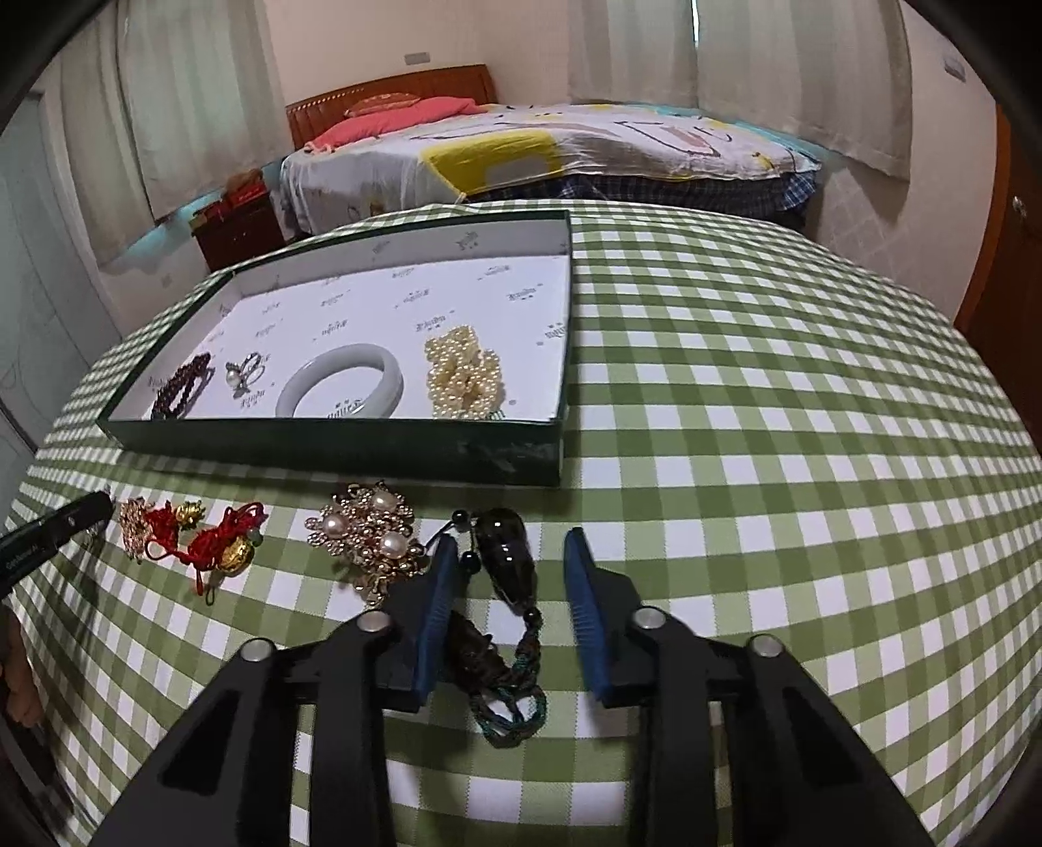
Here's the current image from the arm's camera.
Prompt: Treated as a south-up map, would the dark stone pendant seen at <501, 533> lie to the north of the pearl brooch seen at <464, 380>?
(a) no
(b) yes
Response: (b)

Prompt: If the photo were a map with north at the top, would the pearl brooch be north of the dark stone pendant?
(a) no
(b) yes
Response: (b)

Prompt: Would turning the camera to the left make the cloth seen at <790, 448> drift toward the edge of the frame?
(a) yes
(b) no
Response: (a)

